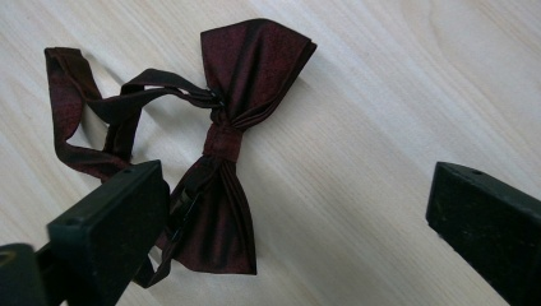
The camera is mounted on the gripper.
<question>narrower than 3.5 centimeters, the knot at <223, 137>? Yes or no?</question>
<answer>Yes</answer>
